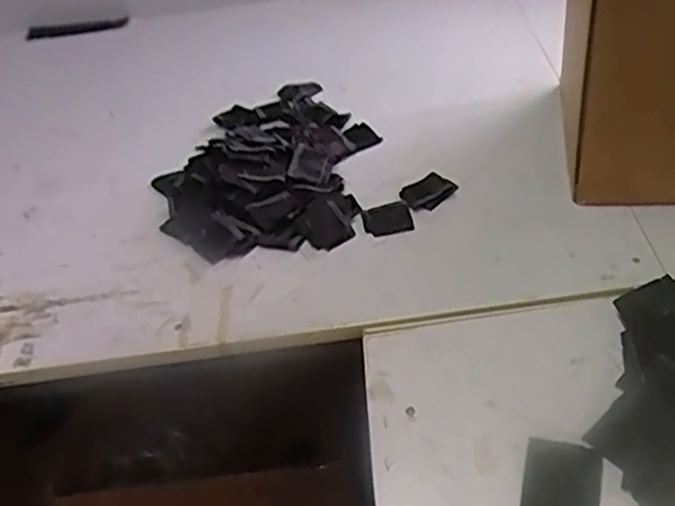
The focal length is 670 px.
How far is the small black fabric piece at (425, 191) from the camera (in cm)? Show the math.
Edges: (408, 207), (446, 178)
Real size ≈ 5.5 cm
Size in the image = √((446 − 408)² + (207 − 178)²) = 48 px
Distance = focal length × real size ÷ size in the image = 670 × 5.5 ÷ 48 = 76.8 cm
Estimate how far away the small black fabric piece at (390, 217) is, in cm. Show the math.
Edges: (363, 225), (411, 214)
Real size ≈ 5.5 cm
Size in the image = √((411 − 363)² + (225 − 214)²) = 49 px
Distance = focal length × real size ÷ size in the image = 670 × 5.5 ÷ 49 = 75.2 cm
